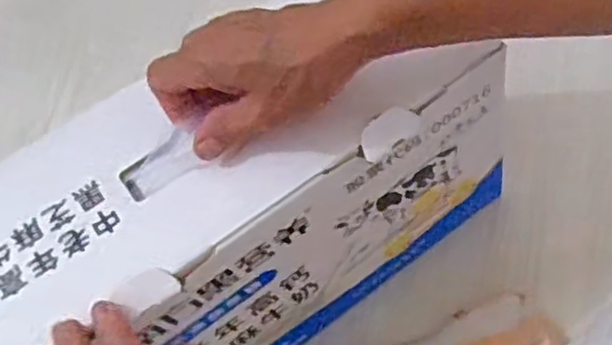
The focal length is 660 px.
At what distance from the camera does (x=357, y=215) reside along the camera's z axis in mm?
446

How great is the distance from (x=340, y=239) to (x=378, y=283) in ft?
0.375

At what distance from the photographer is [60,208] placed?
0.418m

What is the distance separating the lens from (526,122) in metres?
0.631

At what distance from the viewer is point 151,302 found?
0.378 meters

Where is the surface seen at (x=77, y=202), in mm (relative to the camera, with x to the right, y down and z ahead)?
(-123, 19, 418)

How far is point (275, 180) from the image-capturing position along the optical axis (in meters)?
0.394

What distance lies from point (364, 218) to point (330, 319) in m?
0.131

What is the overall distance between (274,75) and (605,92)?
1.286ft

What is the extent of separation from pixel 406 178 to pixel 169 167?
0.477ft

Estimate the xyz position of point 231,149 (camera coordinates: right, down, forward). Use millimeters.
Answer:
(-39, -12, 397)

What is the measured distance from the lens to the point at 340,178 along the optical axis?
1.306ft

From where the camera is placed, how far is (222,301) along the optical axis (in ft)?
1.411

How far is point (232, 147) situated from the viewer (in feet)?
1.300

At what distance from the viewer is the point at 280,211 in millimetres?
390

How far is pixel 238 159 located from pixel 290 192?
3.6 centimetres

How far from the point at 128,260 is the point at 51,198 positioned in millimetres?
64

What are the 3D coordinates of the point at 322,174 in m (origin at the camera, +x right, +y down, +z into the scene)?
(0.011, 0.002, 0.387)
